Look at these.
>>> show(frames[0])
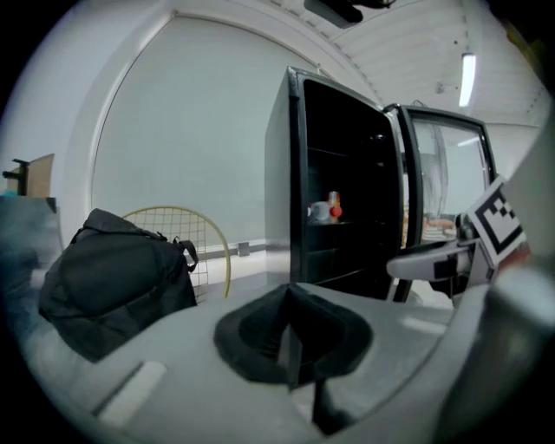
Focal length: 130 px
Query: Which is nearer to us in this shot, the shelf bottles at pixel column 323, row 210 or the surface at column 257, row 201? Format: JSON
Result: {"estimate": "shelf bottles at pixel column 323, row 210"}
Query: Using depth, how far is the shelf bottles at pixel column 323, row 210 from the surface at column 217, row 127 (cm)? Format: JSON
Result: {"estimate_cm": 76.8}
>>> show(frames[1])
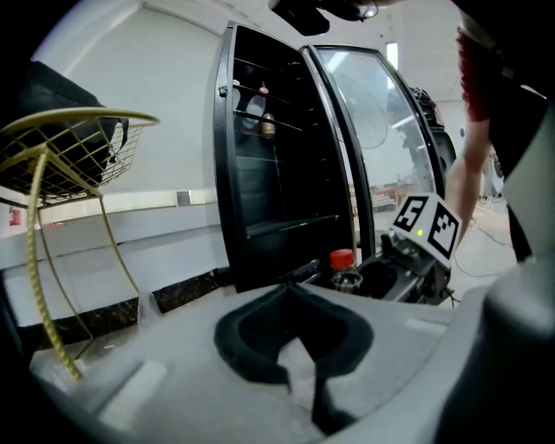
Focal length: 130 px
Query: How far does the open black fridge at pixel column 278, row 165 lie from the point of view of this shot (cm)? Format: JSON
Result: {"estimate_cm": 61.2}
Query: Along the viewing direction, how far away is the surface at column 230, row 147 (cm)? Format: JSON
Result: {"estimate_cm": 18.5}
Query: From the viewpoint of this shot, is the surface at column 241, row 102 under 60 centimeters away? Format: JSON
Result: {"estimate": true}
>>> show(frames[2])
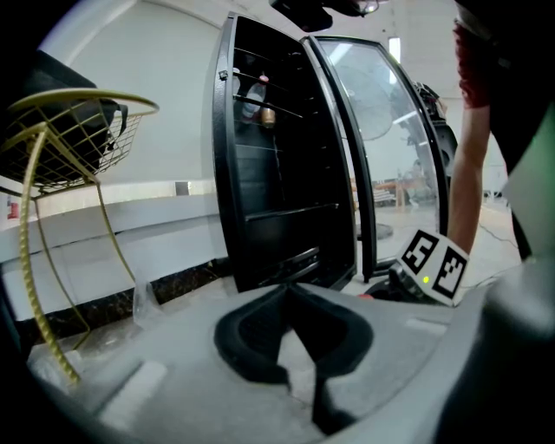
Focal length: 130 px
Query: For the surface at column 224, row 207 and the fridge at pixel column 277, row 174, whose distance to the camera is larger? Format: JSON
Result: {"estimate": "fridge at pixel column 277, row 174"}
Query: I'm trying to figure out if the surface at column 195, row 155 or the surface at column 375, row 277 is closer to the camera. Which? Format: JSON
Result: {"estimate": "surface at column 375, row 277"}
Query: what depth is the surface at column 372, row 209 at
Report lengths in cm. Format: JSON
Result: {"estimate_cm": 32.1}
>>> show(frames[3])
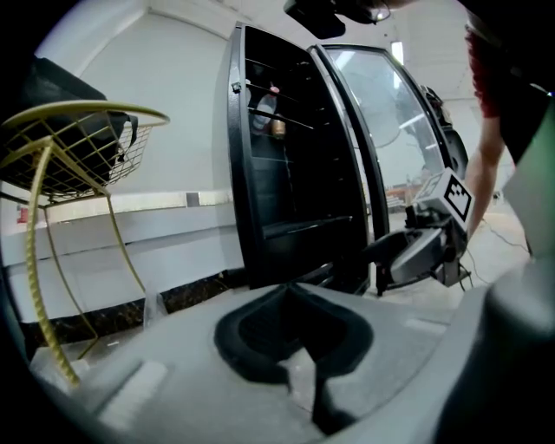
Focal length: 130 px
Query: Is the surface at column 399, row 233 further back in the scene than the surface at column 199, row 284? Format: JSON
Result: {"estimate": false}
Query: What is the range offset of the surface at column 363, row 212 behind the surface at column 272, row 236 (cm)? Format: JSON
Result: {"estimate_cm": 10.6}
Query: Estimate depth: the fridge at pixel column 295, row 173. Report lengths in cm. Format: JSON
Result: {"estimate_cm": 57.9}
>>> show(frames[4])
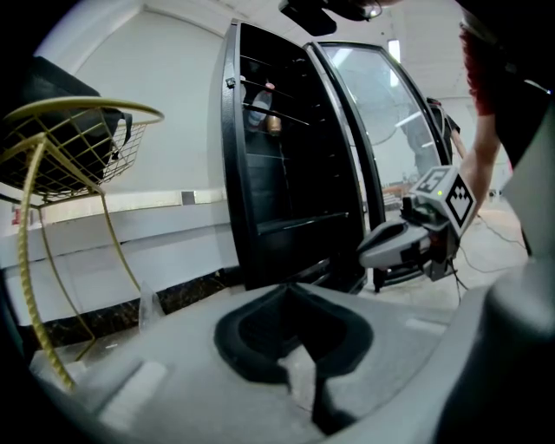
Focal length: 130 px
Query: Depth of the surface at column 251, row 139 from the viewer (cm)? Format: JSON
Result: {"estimate_cm": 50.6}
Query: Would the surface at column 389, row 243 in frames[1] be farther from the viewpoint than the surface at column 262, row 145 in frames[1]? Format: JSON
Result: {"estimate": false}
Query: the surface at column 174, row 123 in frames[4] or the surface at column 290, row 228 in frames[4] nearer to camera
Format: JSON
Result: {"estimate": "surface at column 290, row 228 in frames[4]"}
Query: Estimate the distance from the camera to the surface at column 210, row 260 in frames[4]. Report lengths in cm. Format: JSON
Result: {"estimate_cm": 52.5}
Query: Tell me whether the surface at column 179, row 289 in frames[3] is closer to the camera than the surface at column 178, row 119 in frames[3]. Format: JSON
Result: {"estimate": true}
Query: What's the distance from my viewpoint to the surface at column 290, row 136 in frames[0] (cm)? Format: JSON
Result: {"estimate_cm": 21.2}
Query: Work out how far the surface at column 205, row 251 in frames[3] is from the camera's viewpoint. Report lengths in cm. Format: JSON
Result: {"estimate_cm": 51.2}
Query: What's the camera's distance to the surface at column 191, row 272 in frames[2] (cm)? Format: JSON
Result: {"estimate_cm": 47.3}
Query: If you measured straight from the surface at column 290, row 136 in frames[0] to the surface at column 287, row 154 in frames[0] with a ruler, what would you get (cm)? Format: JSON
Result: {"estimate_cm": 3.4}
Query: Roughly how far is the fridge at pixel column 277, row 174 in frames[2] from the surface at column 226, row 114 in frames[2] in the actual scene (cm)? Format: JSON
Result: {"estimate_cm": 43.2}
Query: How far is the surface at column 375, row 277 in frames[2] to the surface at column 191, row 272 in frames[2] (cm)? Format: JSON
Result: {"estimate_cm": 69.1}
